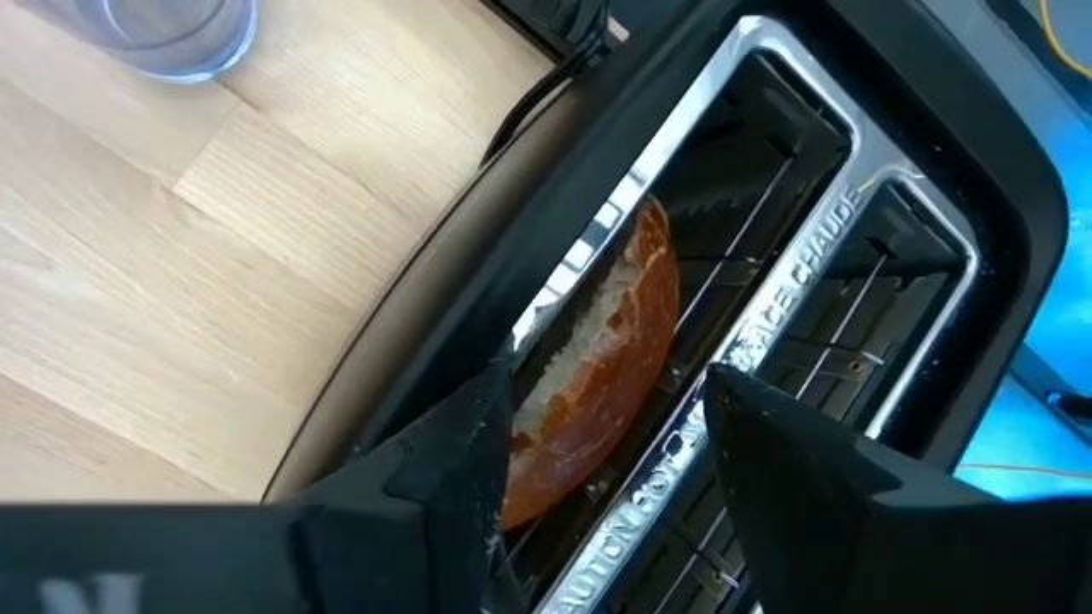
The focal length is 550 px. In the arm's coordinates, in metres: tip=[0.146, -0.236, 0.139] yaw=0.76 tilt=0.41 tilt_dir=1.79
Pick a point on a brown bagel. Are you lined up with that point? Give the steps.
Brown bagel: pixel (563, 442)
Going straight down, the gripper lands at: (498, 341)
Gap right in the picture ≈ -0.006 m, ignoring height (the point only appears right of the landing spot because of the viewpoint)
Gap up in the picture ≈ -0.009 m
Picture right, in the arm's axes = (cos(yaw), sin(yaw)) = (cos(0.76), sin(0.76)) = (0.725, 0.689)
Picture up, in the arm's axes = (-sin(yaw), cos(yaw)) = (-0.689, 0.725)
Move = gap right × picture right + gap up × picture up = -0.006 × (0.725, 0.689) + (-0.009) × (-0.689, 0.725) = (0.002, -0.011) m
Target = tip + move = (0.146, -0.236) + (0.002, -0.011) = (0.148, -0.247) m
Length of the move = √(0.002² + (-0.011)²) = 0.011 m
Lined up (within 0.02 m)? 0.011 < 0.02, so yes
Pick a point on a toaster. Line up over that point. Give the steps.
Toaster: pixel (828, 145)
Going straight down, the gripper lands at: (498, 341)
Gap right in the picture ≈ 0.062 m
Gap up in the picture ≈ 0.057 m
Picture right, in the arm's axes = (cos(yaw), sin(yaw)) = (cos(0.76), sin(0.76)) = (0.725, 0.689)
Picture up, in the arm's axes = (-sin(yaw), cos(yaw)) = (-0.689, 0.725)
Move = gap right × picture right + gap up × picture up = 0.062 × (0.725, 0.689) + 0.057 × (-0.689, 0.725) = (0.006, 0.084) m
Target = tip + move = (0.146, -0.236) + (0.006, 0.084) = (0.152, -0.152) m
Length of the move = √(0.006² + 0.084²) = 0.084 m
Lined up before the move (within 0.02 m)? 0.084 ≥ 0.02, so no
